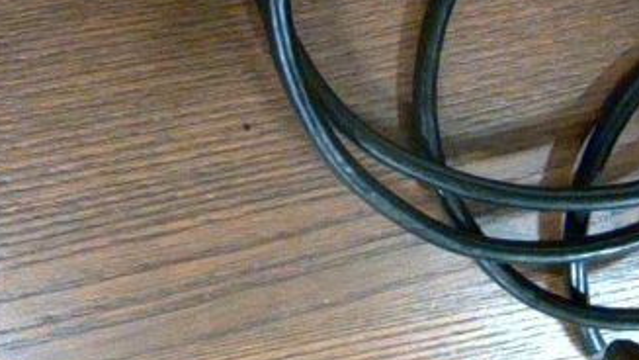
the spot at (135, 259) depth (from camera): 0.148 m.
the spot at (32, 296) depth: 0.146 m.
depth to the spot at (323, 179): 0.150 m.
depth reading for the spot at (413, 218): 0.143 m.
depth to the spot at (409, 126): 0.150 m.
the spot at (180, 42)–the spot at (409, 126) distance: 0.056 m.
